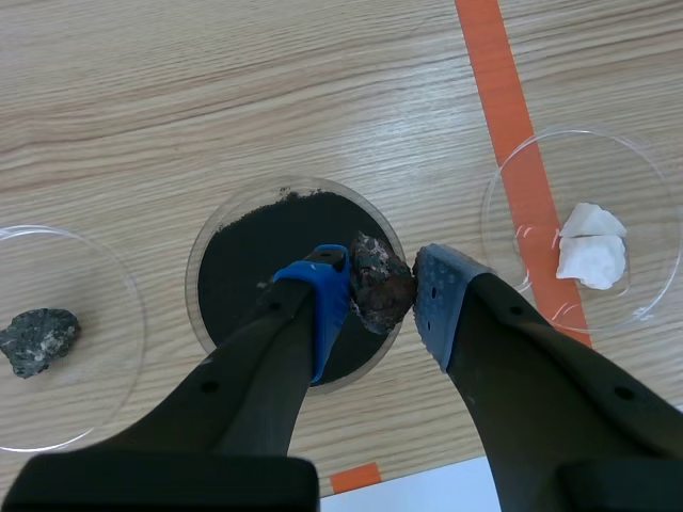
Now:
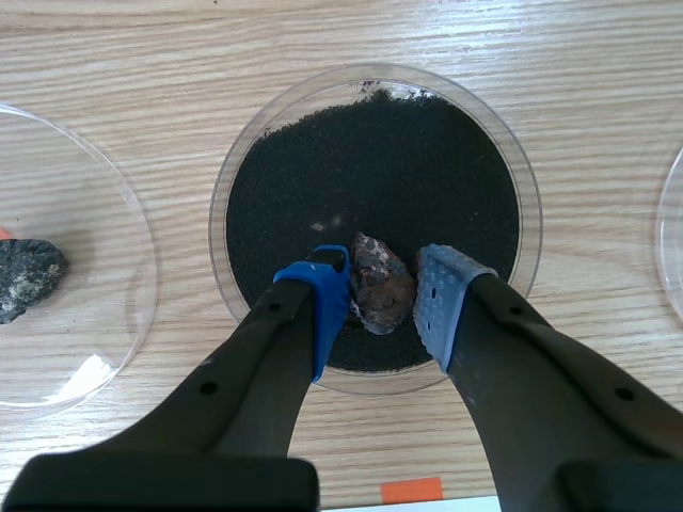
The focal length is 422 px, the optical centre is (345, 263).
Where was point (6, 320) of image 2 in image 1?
[35, 372]
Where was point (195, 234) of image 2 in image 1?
[172, 295]
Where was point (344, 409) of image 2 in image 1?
hidden
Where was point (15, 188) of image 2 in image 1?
[44, 281]
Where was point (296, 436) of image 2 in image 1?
hidden
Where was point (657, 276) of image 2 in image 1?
hidden
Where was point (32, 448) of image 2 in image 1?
hidden
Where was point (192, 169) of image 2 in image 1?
[167, 252]
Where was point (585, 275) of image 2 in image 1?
hidden
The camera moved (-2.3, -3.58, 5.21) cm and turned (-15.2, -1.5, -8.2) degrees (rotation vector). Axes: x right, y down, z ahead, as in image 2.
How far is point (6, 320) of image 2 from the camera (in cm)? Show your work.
Match in image 1: (35, 372)
Lens distortion: small
Without the rotation = (35, 372) rotated by (15.2, 1.5, 8.2) degrees = (53, 215)
Disparity in y = 215 - 320 = -105 px
Pixels from centre = 215 - 263 = -48 px
Depth = (focal length · move down - pixels from centre · move ahead) / disparity = (422 · (-3.58) - (-48) · 5.21) / (-105) = (-1510.76 - (-250.08)) / (-105) = -1260.68 / (-105) = 12.0 cm
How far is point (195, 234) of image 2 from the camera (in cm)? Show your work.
Match in image 1: (172, 295)
Lens distortion: small
Without the rotation = (172, 295) rotated by (15.2, 1.5, 8.2) degrees = (186, 158)
Disparity in y = 158 - 234 = -76 px
Pixels from centre = 158 - 263 = -105 px
Depth = (focal length · move down - pixels from centre · move ahead) / disparity = (422 · (-3.58) - (-105) · 5.21) / (-76) = (-1510.76 - (-547.05)) / (-76) = -963.71 / (-76) = 12.7 cm
